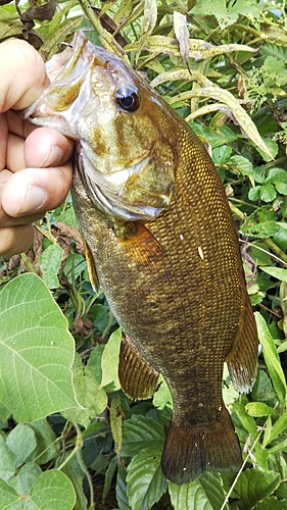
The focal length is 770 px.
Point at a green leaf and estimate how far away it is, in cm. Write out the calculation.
Pixel: (272, 358)
Edges: (257, 312), (283, 405)
Size in pixels = √((283 − 257)² + (405 − 312)²) = 97 px
Actual size ≈ 5.5 cm
Distance = focal length × actual size / size in pixels = 770 × 5.5 / 97 = 43.7 cm
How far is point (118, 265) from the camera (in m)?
0.367
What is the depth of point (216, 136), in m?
0.477
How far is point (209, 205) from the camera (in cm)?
36.4
